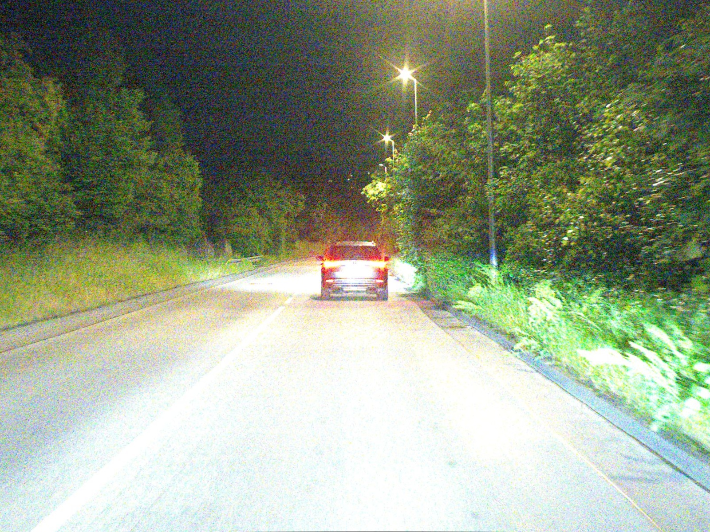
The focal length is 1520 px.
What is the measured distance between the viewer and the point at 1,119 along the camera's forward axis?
2863cm

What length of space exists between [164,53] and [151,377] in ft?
134

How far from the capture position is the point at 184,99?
2307 inches

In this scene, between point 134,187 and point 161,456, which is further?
point 134,187

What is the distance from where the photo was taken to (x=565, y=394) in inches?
614

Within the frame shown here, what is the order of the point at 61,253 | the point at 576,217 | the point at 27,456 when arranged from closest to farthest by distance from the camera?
1. the point at 27,456
2. the point at 576,217
3. the point at 61,253

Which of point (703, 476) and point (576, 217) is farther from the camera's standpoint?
point (576, 217)

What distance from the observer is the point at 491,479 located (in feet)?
33.0

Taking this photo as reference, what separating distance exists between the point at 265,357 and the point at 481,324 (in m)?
8.17

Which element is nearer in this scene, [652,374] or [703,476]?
[703,476]

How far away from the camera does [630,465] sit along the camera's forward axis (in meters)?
10.7

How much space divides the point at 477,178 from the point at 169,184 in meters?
16.4

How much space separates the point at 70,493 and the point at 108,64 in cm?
3499

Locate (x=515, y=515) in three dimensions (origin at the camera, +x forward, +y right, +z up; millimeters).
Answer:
(8641, 913, -1412)

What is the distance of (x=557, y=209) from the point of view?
2474cm

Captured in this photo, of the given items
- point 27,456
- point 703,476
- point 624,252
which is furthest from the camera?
point 624,252

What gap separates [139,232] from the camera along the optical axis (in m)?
48.9

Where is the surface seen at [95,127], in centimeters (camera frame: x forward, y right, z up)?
(3975, -678, 361)

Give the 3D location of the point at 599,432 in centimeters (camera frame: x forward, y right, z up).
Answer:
(1244, 201, -136)

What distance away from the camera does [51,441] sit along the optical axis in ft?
38.1

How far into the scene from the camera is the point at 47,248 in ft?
110

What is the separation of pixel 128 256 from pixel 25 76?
14.7 metres

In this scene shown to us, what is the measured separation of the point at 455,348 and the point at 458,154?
15.7m
